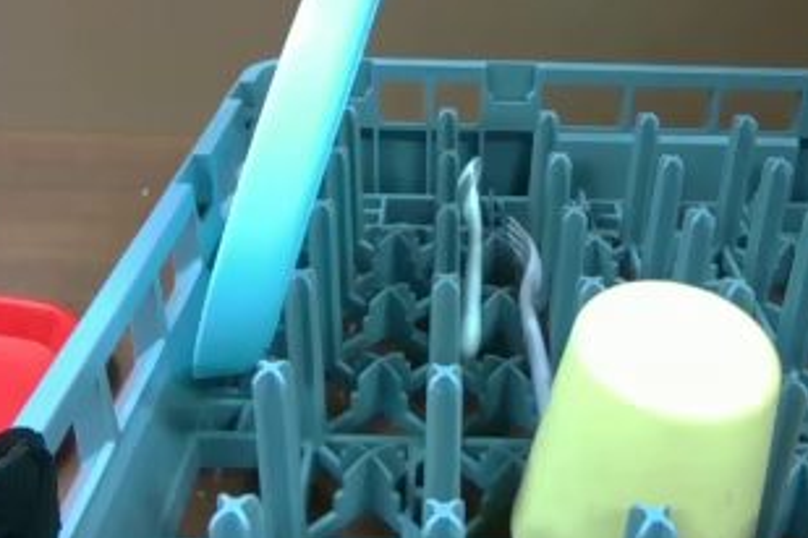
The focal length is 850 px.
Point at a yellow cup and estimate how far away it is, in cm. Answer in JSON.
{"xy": [652, 453], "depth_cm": 21.8}
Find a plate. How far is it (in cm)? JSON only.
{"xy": [286, 152], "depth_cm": 25.6}
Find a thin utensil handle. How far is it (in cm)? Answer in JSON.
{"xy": [534, 309], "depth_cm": 38.4}
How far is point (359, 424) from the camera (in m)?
0.347
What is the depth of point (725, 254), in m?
0.458
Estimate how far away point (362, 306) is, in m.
0.422
